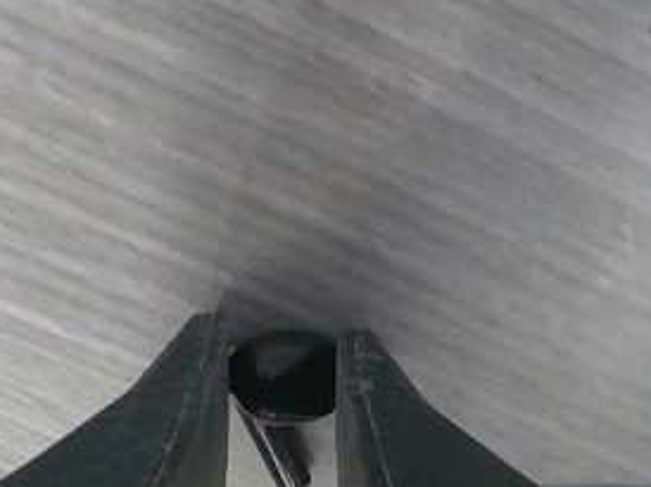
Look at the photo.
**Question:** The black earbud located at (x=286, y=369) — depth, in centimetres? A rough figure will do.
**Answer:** About 15 cm from the camera.

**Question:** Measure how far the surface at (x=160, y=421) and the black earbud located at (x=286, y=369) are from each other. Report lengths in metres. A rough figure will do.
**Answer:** It comes to 0.05 m.

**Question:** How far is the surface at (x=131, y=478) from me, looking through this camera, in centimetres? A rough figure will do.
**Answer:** Estimated at 8 cm.

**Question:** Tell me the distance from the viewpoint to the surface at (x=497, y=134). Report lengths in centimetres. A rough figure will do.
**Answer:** I'd say 14 cm.

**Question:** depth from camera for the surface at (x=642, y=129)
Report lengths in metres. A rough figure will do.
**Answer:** The camera is 0.14 m from the surface at (x=642, y=129).

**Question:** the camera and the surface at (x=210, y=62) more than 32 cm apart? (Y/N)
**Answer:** N

